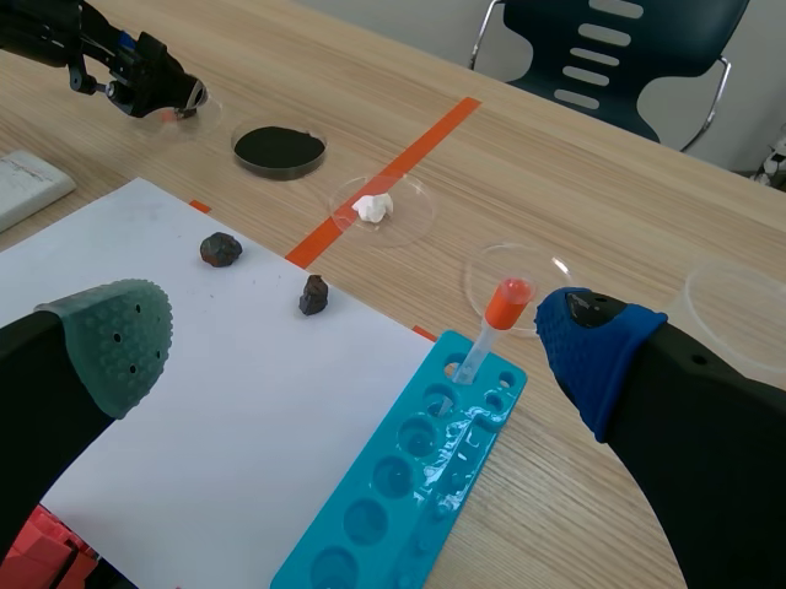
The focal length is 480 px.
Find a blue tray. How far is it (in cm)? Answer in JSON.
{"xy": [393, 503], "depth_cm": 20.5}
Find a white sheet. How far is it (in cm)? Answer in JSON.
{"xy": [235, 381], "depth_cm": 31.0}
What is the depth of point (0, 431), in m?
0.07
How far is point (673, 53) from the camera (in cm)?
97.9
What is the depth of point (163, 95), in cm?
40.9
